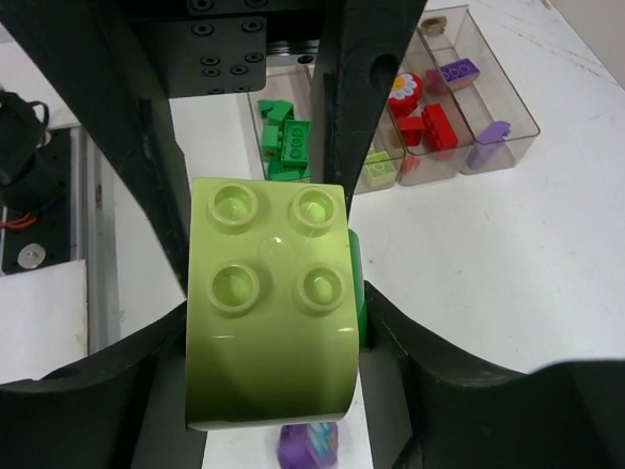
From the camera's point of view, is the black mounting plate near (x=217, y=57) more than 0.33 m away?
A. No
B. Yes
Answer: A
